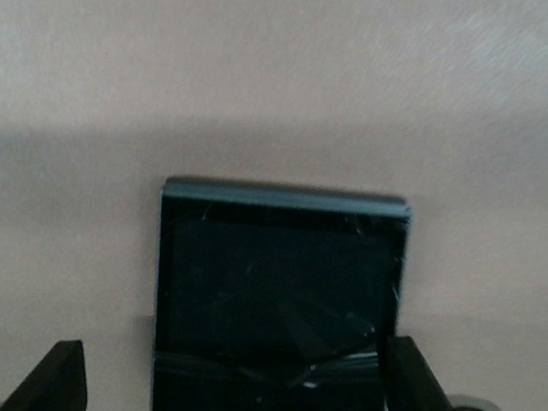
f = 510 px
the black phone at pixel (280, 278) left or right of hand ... Right.
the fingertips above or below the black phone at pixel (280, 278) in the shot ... Below.
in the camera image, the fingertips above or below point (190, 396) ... Above.
